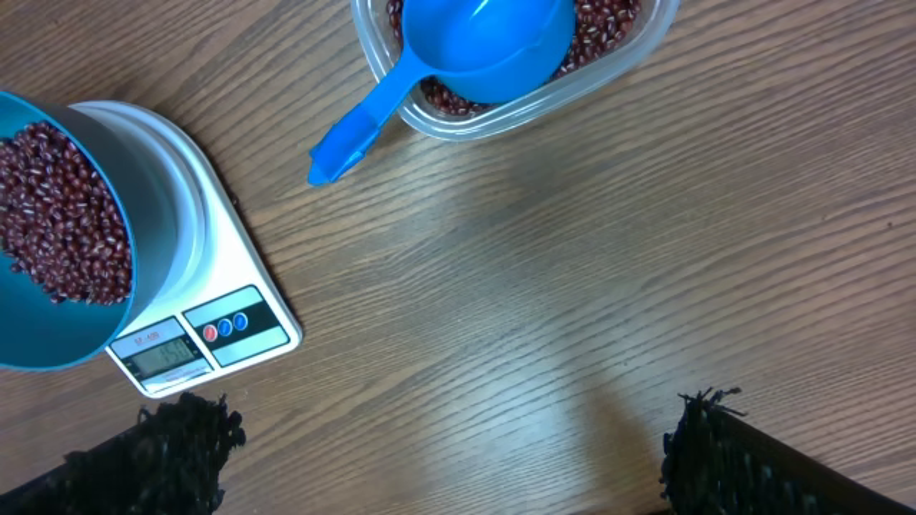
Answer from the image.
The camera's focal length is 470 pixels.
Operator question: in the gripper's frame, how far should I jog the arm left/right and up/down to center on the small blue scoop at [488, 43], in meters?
right 0.016 m / up 0.071 m
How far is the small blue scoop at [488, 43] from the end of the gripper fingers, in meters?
0.202 m
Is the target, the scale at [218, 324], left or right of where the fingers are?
left
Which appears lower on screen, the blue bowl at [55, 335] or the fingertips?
the fingertips
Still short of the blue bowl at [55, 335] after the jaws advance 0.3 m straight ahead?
nope
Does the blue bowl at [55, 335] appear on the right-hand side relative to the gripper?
nope
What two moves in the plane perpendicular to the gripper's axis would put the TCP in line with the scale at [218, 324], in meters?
left 0.183 m / down 0.125 m
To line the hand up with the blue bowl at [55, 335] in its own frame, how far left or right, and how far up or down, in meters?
left 0.264 m / down 0.103 m
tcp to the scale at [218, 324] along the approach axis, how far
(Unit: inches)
9.0 in
